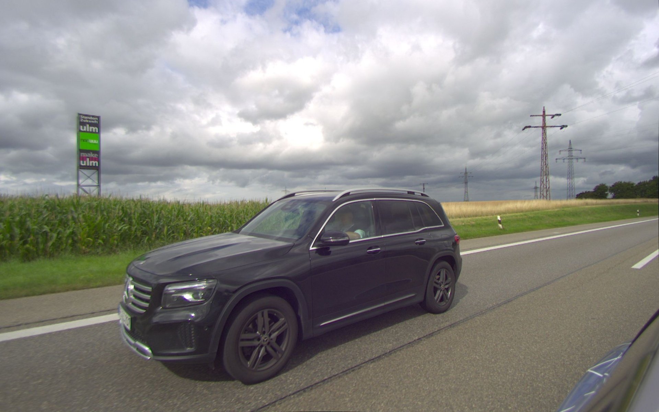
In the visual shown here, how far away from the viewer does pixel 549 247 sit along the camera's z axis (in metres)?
11.7

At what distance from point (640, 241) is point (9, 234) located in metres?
21.9

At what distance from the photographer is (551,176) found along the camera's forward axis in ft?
171

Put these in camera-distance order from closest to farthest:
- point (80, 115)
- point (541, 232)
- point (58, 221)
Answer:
point (58, 221), point (541, 232), point (80, 115)

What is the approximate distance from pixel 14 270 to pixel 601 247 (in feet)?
55.8

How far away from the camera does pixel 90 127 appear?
73527 millimetres

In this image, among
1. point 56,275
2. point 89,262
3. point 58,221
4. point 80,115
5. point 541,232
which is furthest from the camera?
point 80,115

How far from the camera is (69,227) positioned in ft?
32.6

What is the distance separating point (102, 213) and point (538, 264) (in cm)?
1263

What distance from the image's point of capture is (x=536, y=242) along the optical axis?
13.1 meters

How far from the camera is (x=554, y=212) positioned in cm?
3282

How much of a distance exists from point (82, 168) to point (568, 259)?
297ft

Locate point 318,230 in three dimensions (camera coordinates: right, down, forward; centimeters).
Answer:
(-11, 43, 534)

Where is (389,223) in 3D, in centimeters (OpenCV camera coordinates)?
(91, 30, 482)

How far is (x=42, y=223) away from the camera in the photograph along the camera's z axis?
1059 centimetres

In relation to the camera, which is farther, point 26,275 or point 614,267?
point 614,267

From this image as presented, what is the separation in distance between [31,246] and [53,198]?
11.9ft

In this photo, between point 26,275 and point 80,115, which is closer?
point 26,275

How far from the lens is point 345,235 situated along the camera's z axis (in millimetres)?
5403

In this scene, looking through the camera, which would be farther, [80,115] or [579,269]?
[80,115]

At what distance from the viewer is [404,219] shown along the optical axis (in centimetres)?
434

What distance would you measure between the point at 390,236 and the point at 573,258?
25.9 feet

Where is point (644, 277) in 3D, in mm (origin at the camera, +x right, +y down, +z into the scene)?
(6417, 1464, 6850)
